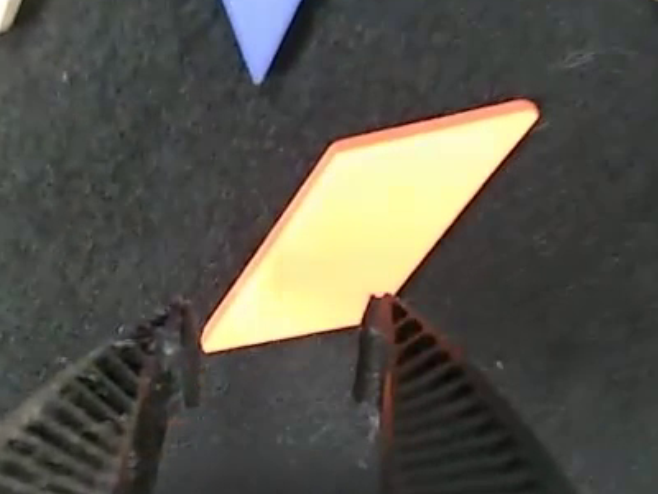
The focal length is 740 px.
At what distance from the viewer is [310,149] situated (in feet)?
0.46

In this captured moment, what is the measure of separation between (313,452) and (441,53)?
3.55 inches

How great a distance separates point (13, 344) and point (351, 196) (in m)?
0.08

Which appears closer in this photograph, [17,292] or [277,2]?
[277,2]

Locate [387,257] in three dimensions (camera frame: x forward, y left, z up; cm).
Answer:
(14.9, -1.1, -0.2)

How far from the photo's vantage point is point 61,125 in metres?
0.13

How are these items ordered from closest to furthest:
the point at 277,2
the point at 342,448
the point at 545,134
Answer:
the point at 277,2, the point at 545,134, the point at 342,448

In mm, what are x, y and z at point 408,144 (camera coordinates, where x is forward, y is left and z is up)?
(138, -14, 19)

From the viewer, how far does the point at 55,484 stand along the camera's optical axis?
0.286 ft

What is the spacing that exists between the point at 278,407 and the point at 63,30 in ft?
0.29

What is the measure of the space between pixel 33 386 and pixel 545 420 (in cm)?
11.1

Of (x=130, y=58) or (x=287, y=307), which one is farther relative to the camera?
(x=287, y=307)

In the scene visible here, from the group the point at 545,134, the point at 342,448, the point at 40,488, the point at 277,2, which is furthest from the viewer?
the point at 342,448

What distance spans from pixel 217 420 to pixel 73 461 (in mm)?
73

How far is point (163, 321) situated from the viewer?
12.1cm

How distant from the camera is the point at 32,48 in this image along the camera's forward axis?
0.411 ft

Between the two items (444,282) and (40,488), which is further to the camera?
(444,282)

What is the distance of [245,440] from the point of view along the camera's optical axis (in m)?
0.17

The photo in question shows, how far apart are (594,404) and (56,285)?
11.7 cm

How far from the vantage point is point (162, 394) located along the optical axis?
0.371 feet

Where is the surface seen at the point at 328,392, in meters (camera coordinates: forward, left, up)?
(0.163, 0.000, -0.031)

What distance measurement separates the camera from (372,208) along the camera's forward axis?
143mm

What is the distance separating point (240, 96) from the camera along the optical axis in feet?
0.44
